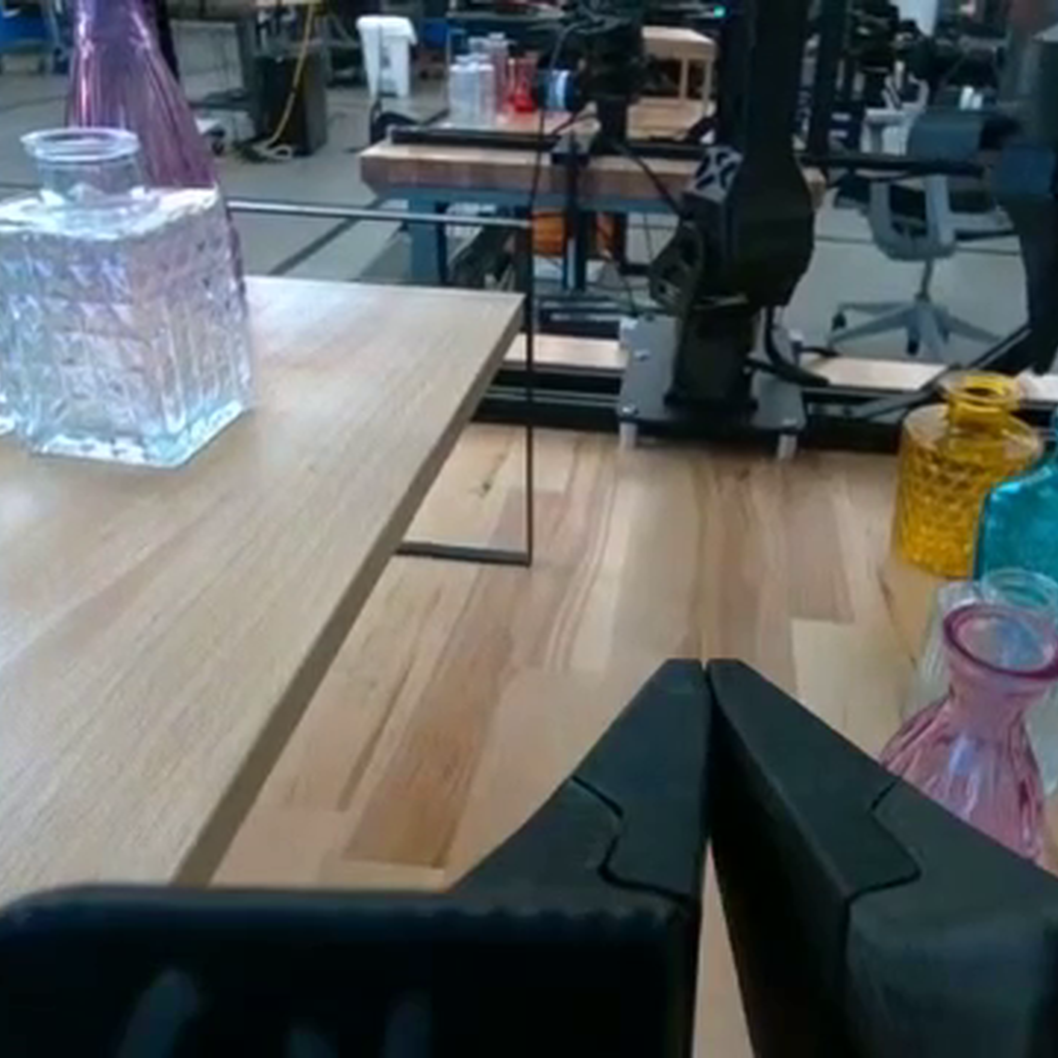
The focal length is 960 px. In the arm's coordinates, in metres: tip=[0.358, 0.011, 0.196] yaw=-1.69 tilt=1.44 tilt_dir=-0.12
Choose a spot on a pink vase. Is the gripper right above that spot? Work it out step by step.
Pink vase: pixel (956, 750)
Where the gripper would land: (681, 1039)
Error right in the picture ≈ 0.099 m
Error up in the picture ≈ 0.149 m
Picture right, in the arm's axes = (cos(yaw), sin(yaw)) = (cos(-1.69), sin(-1.69)) = (-0.119, -0.993)
Picture up, in the arm's axes = (-sin(yaw), cos(yaw)) = (0.993, -0.119)
Move = error right * picture right + error up * picture up = 0.099 * (-0.119, -0.993) + 0.149 * (0.993, -0.119) = (0.136, -0.116) m
Goal = tip + move = (0.358, 0.011) + (0.136, -0.116) = (0.494, -0.105) m
Length of the move = sqrt(0.136^2 + (-0.116)^2) = 0.179 m
Lined up (within 0.02 m)? 0.179 >= 0.02, so no
